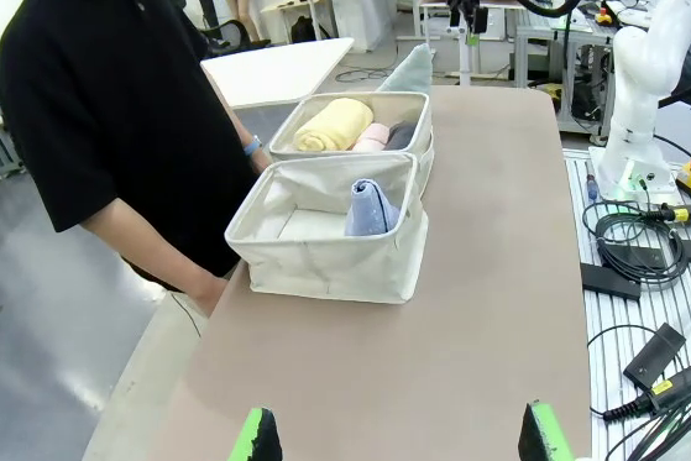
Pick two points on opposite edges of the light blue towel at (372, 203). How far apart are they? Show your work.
Physical size: about 7.5 cm
Endpoints: (372, 179), (372, 234)
Size in the image = 234 - 179 = 55 px
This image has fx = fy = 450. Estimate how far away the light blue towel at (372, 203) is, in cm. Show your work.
Depth = focal length * physical size / size in the image = 450 * 7.5 / 55 = 61.4 cm
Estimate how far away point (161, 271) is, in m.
0.749
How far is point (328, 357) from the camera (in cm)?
64.1
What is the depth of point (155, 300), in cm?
201.6
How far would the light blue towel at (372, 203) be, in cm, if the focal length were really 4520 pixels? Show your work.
Depth = focal length * physical size / size in the image = 4520 * 7.5 / 55 = 616.4 cm
